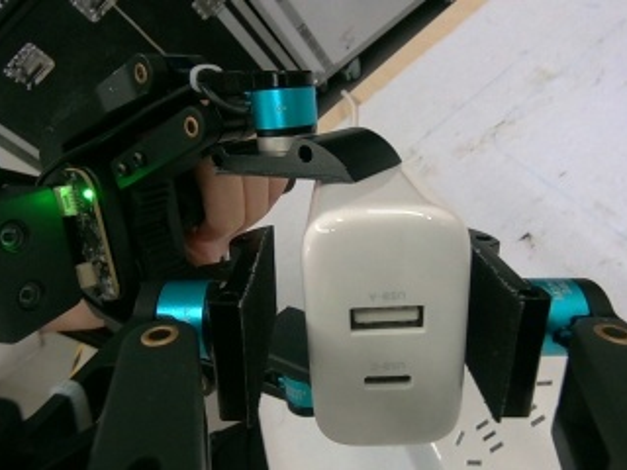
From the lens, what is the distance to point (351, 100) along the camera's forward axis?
56.3cm

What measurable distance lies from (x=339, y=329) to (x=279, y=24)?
1809 millimetres

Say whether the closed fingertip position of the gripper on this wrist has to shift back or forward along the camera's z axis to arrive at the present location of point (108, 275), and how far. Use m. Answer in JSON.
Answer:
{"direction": "forward", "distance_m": 0.037}

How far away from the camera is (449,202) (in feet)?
1.20

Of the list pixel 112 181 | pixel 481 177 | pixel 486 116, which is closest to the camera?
pixel 112 181

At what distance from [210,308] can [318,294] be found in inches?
0.74

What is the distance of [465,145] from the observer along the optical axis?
0.39 m

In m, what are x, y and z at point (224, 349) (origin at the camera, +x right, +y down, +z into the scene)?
(-0.015, 0.019, 0.070)

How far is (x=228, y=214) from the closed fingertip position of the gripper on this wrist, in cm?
7.1

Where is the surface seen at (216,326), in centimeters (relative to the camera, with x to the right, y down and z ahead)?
(-1.6, 1.5, 6.9)

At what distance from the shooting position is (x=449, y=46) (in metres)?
0.50

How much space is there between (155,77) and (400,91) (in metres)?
0.44

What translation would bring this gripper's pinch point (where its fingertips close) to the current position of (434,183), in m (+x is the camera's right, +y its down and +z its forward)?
(0.101, -0.054, 0.279)

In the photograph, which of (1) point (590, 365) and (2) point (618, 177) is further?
(2) point (618, 177)

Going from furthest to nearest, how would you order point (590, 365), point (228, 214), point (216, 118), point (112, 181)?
point (228, 214)
point (112, 181)
point (216, 118)
point (590, 365)

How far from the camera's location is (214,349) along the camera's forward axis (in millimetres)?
71

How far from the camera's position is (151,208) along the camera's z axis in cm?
15.2

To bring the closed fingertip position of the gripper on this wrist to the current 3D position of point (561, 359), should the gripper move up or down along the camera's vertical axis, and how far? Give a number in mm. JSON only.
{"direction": "down", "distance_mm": 60}

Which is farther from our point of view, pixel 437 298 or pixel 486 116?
pixel 486 116

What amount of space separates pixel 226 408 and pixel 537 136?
0.36m

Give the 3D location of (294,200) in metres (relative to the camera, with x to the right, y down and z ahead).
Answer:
(-0.022, -0.041, 0.509)

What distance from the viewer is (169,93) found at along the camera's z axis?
0.403ft

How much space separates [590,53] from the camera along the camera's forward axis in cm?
36.6

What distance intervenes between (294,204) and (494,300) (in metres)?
0.43

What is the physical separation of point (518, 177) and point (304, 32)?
5.208 ft

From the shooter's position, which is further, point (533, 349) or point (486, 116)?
point (486, 116)

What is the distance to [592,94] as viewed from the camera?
0.34 meters
